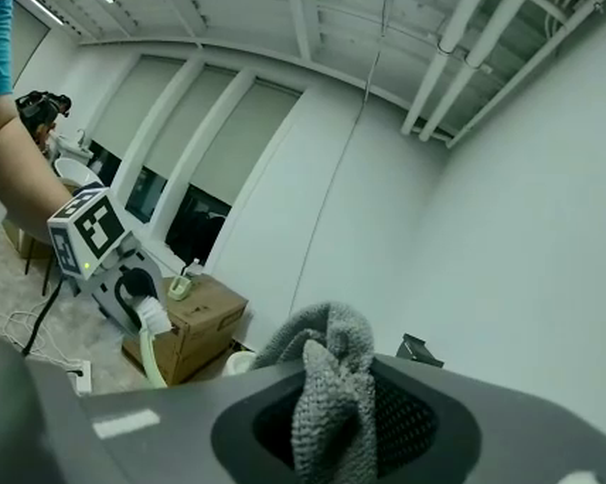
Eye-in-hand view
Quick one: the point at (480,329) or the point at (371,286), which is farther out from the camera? the point at (371,286)
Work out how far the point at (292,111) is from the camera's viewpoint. 1.92 m
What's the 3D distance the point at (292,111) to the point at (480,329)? 2.21 m
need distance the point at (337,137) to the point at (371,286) 1.36 m
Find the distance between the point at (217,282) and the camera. 1.86 m
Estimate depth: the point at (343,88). 1.84 m
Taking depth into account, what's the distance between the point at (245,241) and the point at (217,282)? 0.43 m
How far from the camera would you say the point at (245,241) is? 1.93 m
